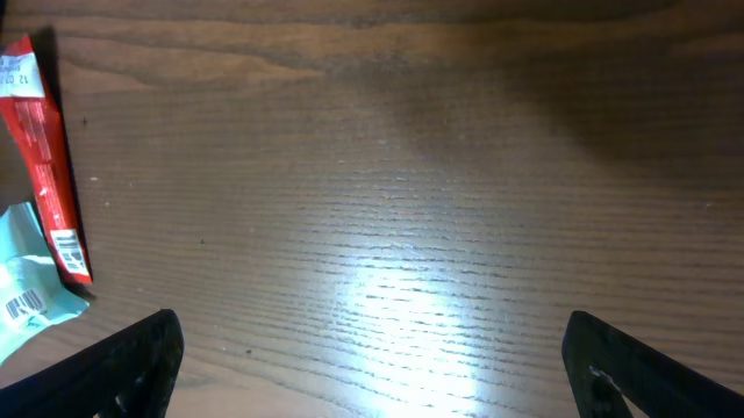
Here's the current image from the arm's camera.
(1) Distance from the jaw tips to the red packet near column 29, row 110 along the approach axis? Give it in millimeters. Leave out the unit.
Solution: 153
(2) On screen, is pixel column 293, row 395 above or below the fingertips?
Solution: below
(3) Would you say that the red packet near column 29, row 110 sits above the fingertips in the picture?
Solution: yes
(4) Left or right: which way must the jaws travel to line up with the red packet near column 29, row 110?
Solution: left
